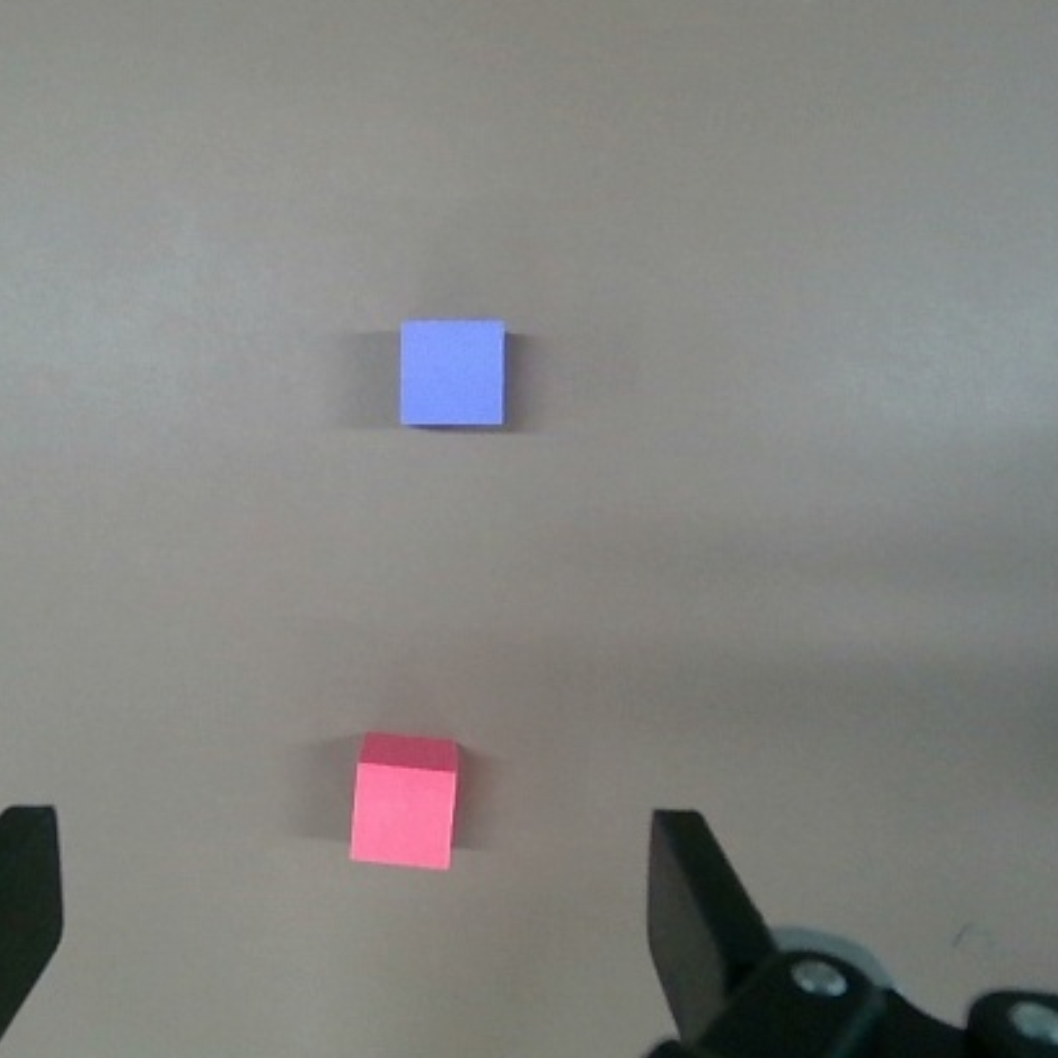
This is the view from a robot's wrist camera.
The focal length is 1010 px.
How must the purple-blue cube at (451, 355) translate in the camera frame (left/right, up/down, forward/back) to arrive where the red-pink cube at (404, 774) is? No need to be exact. left 3 cm, down 25 cm, forward 2 cm
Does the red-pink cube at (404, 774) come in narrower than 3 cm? no
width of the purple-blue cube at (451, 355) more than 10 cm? no
